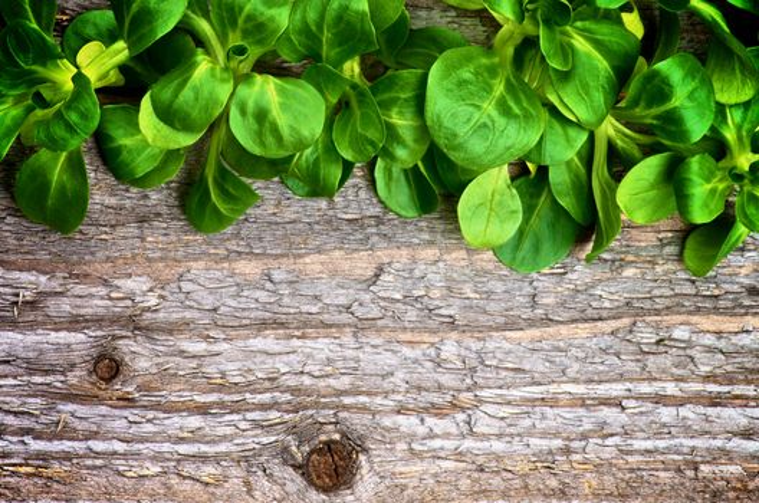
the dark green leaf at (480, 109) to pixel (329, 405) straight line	9.9 cm.
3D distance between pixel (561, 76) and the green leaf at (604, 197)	3.8 cm.
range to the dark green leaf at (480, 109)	41.2 cm.
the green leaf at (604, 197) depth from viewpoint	43.7 cm.
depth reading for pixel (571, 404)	46.0 cm.
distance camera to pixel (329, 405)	45.8 cm.
